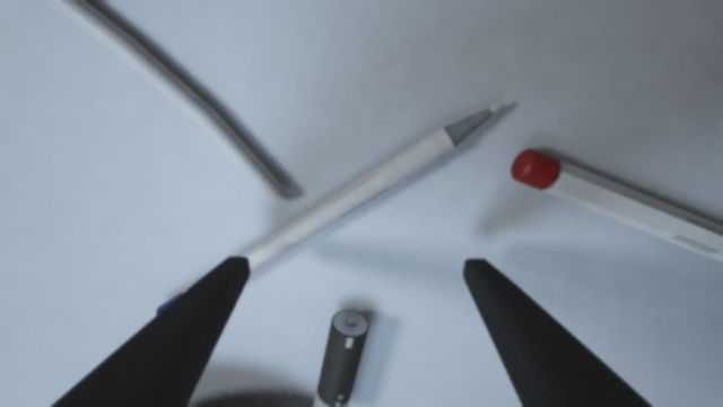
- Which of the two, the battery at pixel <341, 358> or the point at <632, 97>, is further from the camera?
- the battery at pixel <341, 358>
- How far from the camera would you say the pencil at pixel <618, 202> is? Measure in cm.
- 9.7 centimeters
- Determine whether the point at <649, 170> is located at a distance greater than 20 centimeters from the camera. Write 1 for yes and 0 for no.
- 0
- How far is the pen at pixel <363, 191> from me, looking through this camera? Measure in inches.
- 4.0 inches
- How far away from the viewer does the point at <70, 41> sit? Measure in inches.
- 3.7 inches
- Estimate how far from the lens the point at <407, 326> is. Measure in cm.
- 13.0 centimeters
